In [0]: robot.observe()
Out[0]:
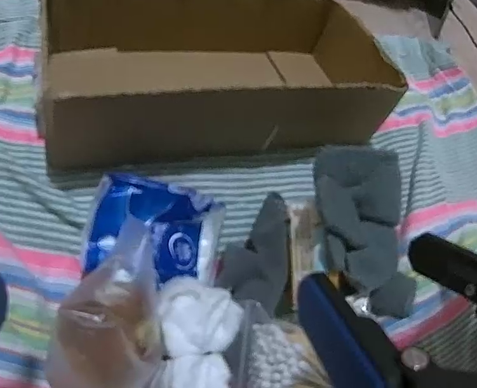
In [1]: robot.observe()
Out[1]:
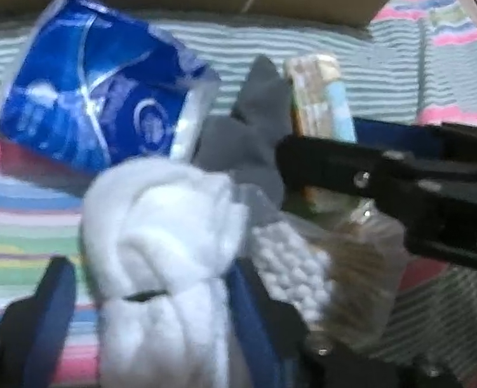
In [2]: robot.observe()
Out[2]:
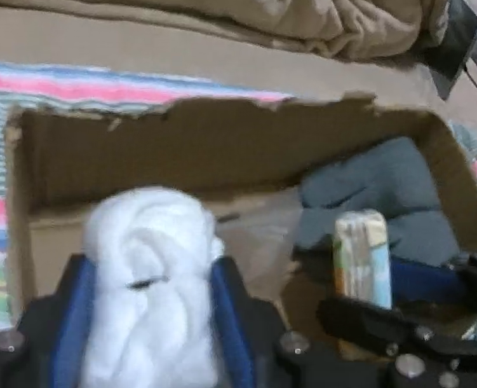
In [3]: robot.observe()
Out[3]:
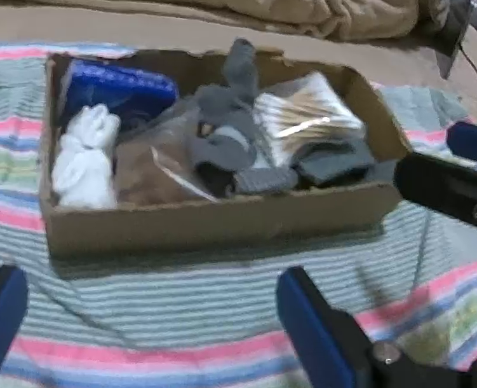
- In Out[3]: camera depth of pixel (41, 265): 8 in
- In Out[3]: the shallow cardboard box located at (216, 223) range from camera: 9 in
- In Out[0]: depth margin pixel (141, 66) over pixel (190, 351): 5 in
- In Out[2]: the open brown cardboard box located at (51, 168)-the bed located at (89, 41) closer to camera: The open brown cardboard box
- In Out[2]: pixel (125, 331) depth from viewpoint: 4 in
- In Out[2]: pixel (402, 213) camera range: 9 in
